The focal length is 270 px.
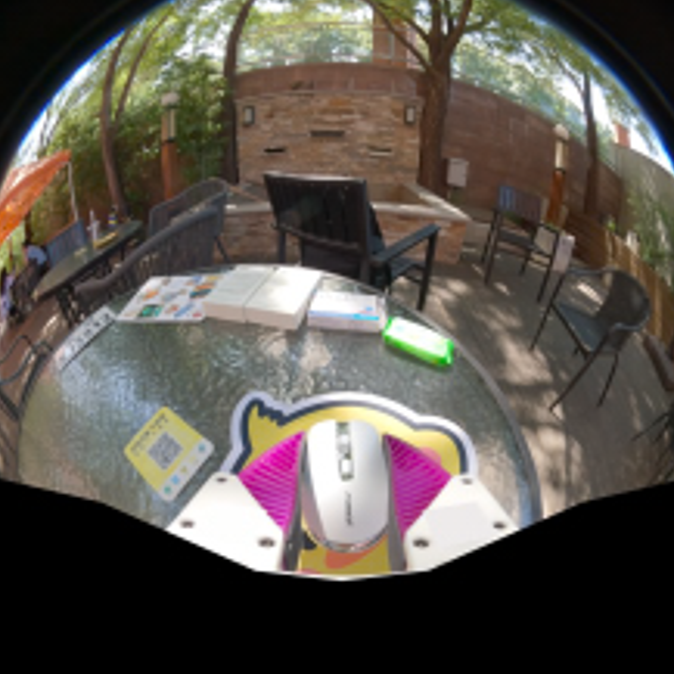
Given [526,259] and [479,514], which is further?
[526,259]

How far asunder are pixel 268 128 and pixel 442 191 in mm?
2727

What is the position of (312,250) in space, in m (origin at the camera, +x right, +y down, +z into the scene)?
(-0.096, -0.334, 1.006)

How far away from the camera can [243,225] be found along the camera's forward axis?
6.745ft

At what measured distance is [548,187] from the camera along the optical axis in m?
3.076

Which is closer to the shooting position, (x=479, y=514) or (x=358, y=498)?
(x=479, y=514)

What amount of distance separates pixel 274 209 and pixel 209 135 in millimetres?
2828

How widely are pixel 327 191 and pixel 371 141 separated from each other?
319.7cm

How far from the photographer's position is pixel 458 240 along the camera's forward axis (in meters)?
2.149

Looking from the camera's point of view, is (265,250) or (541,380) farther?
(265,250)

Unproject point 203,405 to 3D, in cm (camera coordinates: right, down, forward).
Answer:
(-14.3, 7.3, 26.0)

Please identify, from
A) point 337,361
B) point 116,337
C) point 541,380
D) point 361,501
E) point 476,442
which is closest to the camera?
point 361,501

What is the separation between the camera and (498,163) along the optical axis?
9.974ft

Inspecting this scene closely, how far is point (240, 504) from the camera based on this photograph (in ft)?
0.256

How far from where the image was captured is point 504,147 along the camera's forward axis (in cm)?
282.5

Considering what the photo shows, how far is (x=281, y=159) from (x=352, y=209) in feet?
10.875

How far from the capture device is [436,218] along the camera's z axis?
2.026 meters

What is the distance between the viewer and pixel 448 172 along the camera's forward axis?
3246mm

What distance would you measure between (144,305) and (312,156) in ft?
11.979

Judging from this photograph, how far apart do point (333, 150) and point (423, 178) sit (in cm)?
131.6

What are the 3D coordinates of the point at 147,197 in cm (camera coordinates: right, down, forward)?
(-295.4, -215.1, 297.5)

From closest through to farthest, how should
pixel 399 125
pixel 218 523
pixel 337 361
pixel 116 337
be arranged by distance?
pixel 218 523 < pixel 337 361 < pixel 116 337 < pixel 399 125

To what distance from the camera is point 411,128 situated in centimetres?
279.7
